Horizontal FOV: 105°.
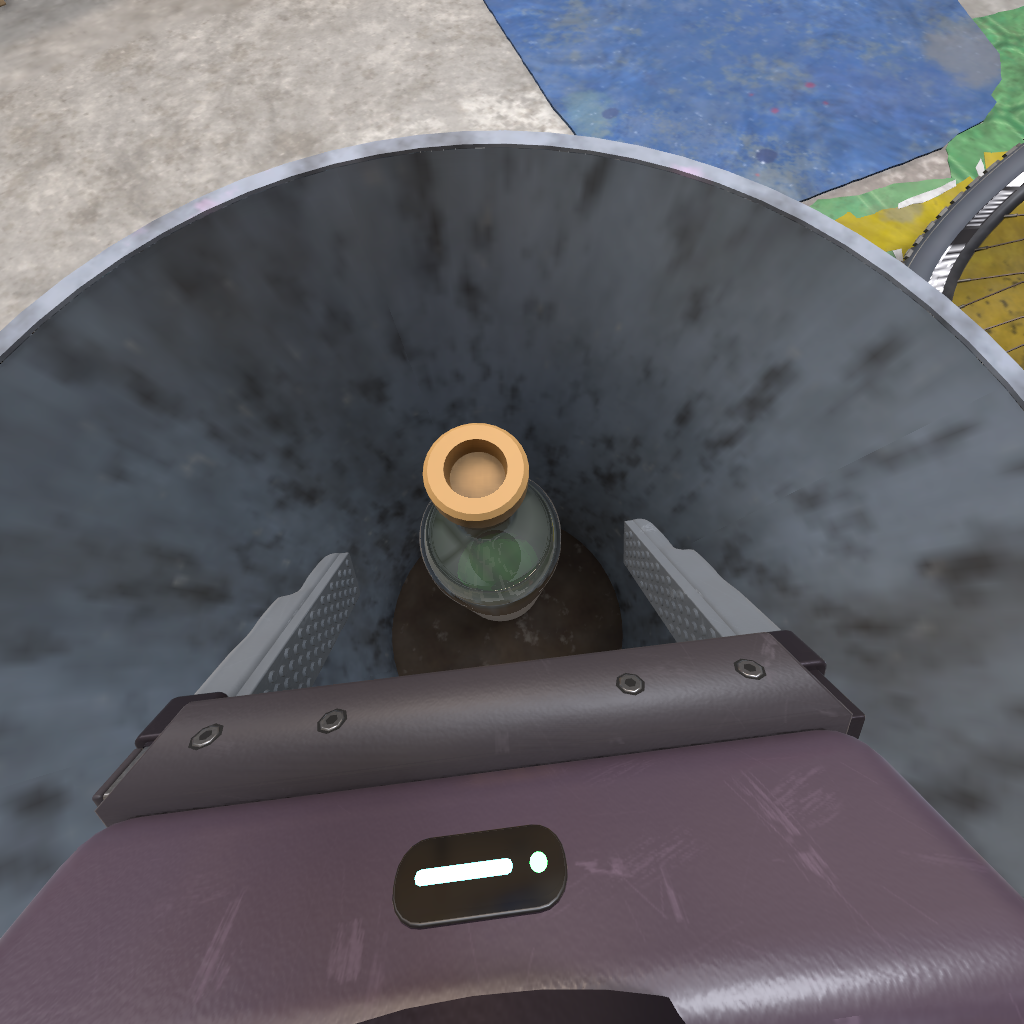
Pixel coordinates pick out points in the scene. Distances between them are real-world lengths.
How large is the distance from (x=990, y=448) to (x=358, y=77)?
1.079m

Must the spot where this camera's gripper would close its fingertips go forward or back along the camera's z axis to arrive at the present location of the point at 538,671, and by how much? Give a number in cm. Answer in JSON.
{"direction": "back", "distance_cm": 9.1}

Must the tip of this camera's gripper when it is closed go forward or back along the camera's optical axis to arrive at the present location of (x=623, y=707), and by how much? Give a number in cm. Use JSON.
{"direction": "back", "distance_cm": 10.0}

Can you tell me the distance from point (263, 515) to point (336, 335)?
4.06 inches

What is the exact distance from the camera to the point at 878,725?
0.450 ft

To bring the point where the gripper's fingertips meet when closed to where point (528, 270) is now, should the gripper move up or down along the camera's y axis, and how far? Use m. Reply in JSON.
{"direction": "up", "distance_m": 0.124}

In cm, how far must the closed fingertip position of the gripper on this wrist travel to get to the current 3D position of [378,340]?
12.1

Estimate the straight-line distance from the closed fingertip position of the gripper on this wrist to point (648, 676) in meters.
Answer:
0.100

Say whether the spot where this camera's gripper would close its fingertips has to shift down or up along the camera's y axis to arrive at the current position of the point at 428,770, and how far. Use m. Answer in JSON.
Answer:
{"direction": "down", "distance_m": 0.018}

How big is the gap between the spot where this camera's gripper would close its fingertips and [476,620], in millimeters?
286

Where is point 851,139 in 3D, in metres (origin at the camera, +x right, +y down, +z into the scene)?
(0.572, -0.628, 0.663)

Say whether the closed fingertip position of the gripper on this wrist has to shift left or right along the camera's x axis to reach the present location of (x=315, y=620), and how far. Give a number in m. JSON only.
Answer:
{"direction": "left", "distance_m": 0.053}

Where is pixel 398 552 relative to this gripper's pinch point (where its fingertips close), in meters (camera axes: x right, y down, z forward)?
(-0.103, 0.021, 0.227)

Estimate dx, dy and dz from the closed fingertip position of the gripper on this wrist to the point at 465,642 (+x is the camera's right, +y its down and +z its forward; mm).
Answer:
(-41, 121, 259)

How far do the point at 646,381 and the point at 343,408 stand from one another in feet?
0.536

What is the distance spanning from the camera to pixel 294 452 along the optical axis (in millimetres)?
210

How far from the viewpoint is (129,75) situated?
72.9cm

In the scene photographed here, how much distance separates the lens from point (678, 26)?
0.762 m

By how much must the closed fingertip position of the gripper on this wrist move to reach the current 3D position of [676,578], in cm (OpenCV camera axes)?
(5.8, 0.1, -4.5)

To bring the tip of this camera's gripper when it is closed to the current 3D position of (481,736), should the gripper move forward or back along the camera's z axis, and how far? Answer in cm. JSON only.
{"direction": "back", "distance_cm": 10.2}
